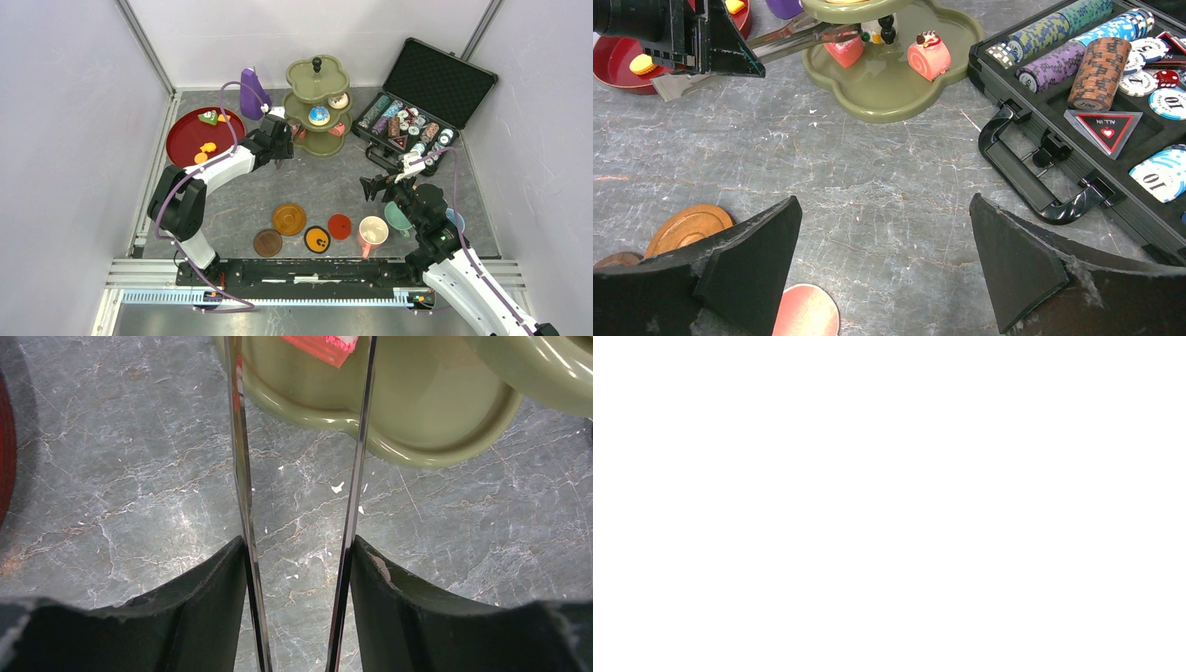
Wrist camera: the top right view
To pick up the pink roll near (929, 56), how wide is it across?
0.060 metres
